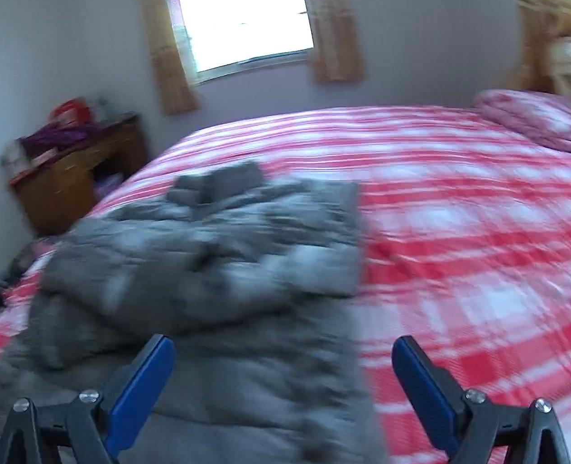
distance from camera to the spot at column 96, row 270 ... 0.270 meters
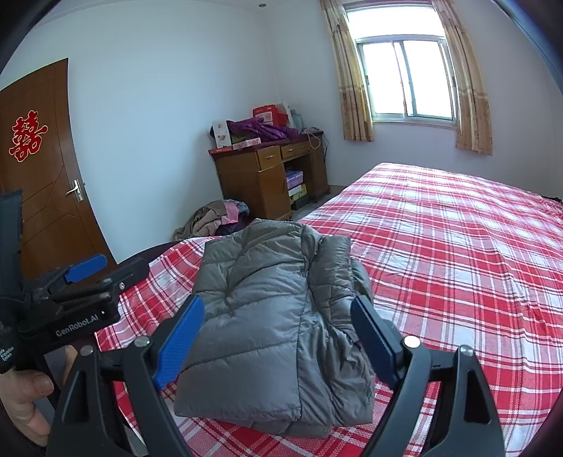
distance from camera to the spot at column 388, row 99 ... 1.588 meters
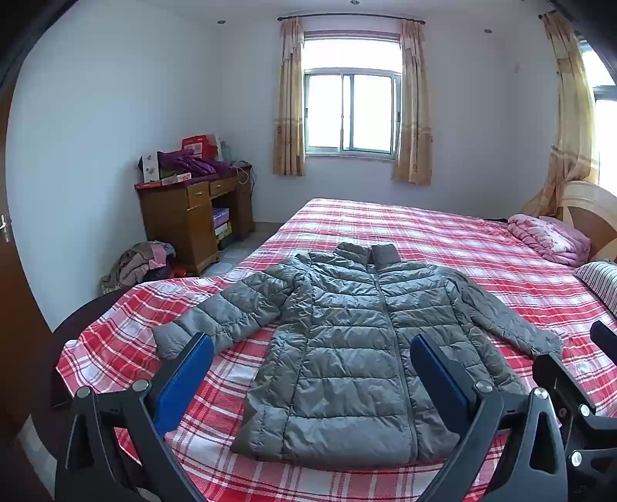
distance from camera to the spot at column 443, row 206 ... 2.107 meters
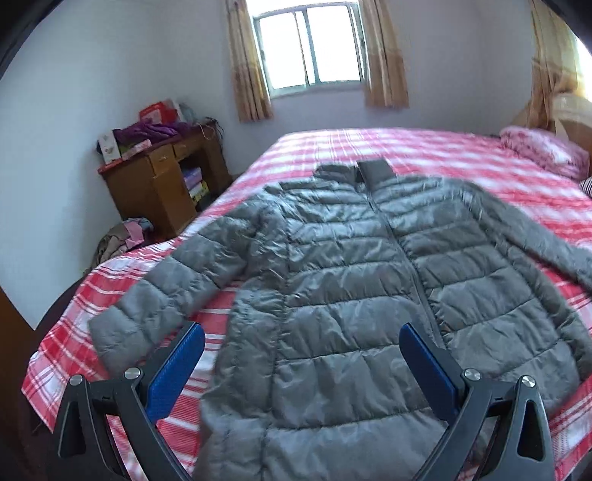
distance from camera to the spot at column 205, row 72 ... 1.817 meters
